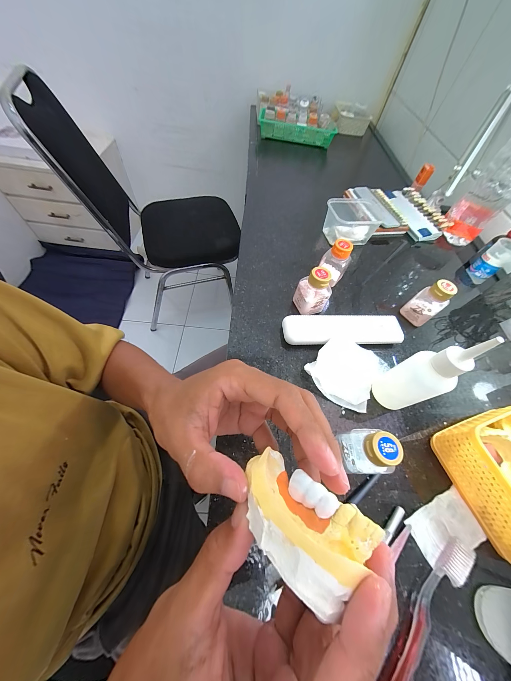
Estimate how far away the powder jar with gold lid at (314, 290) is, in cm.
34.4
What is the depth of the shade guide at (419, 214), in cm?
53.4
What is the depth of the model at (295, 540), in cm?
10.2
